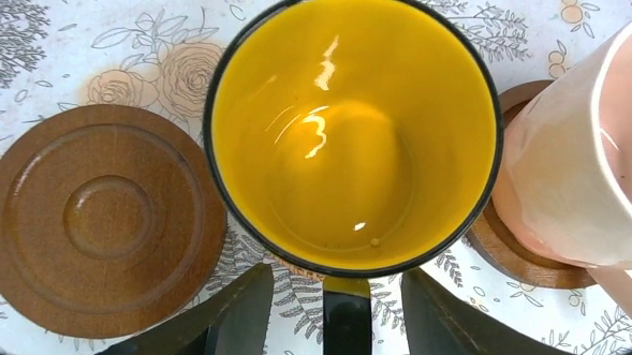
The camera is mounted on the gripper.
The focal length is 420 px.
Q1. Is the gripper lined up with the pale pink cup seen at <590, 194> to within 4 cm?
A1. no

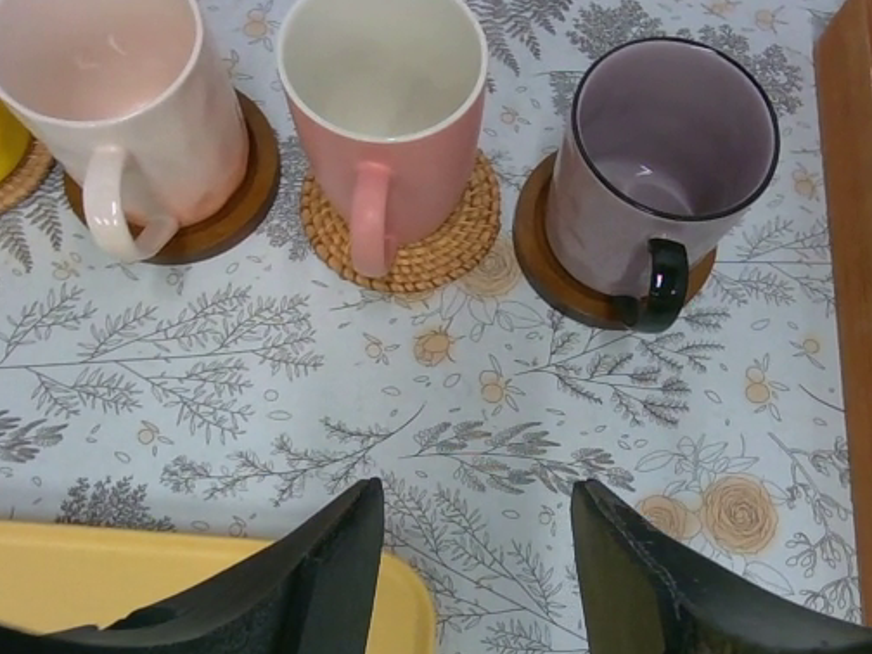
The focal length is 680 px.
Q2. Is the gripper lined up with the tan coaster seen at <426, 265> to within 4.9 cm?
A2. no

